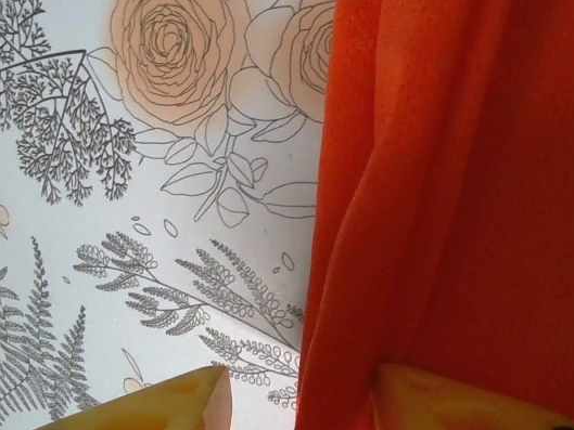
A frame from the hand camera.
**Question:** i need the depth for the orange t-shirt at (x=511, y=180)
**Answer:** 78 mm

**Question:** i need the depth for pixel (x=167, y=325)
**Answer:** 121 mm

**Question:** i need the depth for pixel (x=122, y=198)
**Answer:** 118 mm

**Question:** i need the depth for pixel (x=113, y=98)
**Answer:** 112 mm

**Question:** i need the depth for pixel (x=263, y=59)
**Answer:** 92 mm

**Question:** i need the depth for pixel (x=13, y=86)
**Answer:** 128 mm

